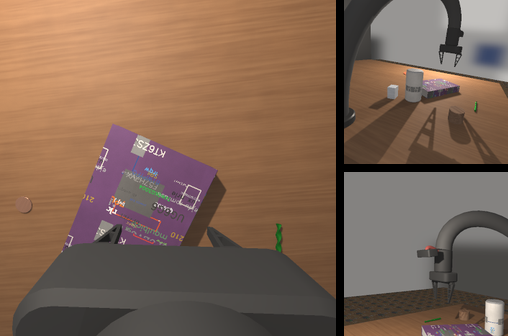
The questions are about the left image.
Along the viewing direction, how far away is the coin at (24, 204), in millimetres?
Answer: 271 mm
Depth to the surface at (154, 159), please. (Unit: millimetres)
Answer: 242 mm
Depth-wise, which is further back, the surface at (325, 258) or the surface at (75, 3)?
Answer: the surface at (325, 258)
